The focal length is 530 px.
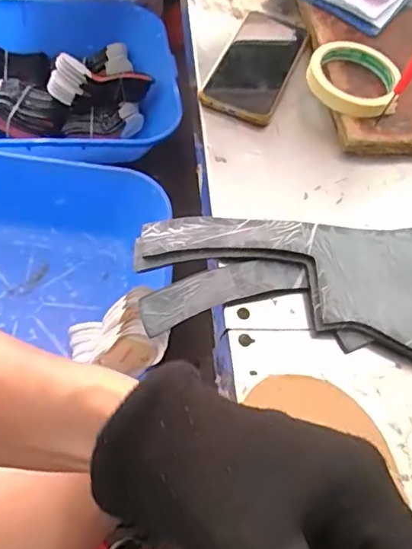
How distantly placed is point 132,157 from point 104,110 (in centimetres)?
19.0

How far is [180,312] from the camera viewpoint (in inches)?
16.51

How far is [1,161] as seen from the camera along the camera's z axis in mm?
1148

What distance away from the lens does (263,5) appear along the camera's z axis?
64.3 cm

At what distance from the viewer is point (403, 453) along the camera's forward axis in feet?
1.231

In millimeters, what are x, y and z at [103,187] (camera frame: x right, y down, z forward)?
(-232, -196, 1202)

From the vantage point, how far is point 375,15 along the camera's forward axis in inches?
22.75

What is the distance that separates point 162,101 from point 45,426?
1.234 m

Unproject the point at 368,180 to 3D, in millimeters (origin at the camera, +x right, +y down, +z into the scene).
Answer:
(156, -91, 514)

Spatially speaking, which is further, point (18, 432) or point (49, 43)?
point (49, 43)

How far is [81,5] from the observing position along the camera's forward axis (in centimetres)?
142.0

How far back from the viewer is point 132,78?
1328 mm

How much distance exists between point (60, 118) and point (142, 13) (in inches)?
14.33

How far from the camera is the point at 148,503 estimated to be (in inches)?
7.27

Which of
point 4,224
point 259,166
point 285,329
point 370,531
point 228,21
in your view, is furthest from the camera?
point 4,224

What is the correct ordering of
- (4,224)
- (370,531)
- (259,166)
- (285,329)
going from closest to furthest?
1. (370,531)
2. (285,329)
3. (259,166)
4. (4,224)

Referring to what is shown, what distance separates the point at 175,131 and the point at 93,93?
261 millimetres

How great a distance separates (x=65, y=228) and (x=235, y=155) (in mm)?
804

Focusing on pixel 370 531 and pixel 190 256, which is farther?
pixel 190 256

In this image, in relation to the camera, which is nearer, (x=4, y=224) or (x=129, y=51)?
(x=4, y=224)

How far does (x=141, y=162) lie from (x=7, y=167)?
31.0 centimetres

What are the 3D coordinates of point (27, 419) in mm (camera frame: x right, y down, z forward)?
(-74, 60, 223)

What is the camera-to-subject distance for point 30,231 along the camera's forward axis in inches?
47.43
